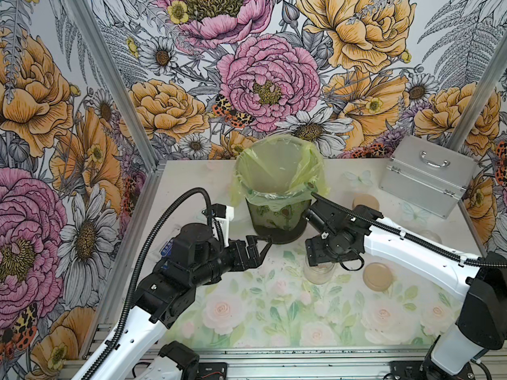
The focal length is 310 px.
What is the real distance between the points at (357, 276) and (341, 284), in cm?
5.5
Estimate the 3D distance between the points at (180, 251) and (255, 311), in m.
0.422
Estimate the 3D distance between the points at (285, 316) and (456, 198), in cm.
64.7
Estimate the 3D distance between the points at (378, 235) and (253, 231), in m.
0.557
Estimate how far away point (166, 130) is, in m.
1.163
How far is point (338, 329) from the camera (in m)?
0.834
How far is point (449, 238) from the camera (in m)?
1.036
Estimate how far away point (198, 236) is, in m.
0.541
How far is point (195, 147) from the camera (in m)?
1.225
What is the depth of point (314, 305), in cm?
87.0
